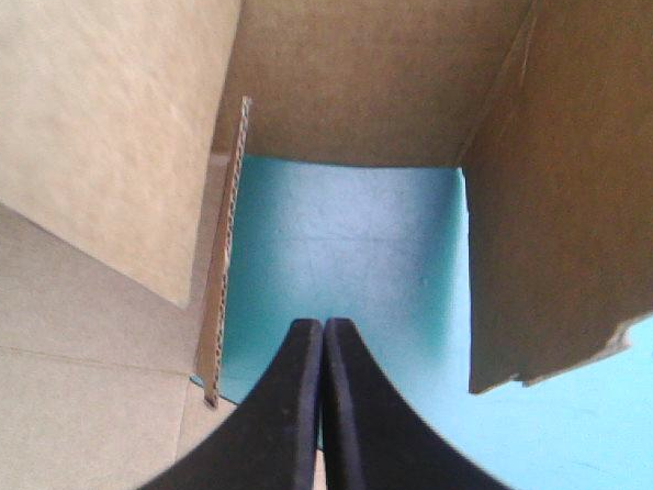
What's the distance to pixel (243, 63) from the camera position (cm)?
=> Roughly 19.1 cm.
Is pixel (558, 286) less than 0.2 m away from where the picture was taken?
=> Yes.
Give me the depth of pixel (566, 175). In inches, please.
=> Roughly 5.4 in.
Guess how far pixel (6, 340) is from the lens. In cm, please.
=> Roughly 24.3 cm.
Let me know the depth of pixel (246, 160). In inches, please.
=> Roughly 9.8 in.
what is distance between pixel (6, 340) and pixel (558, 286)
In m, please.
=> Roughly 0.228 m.
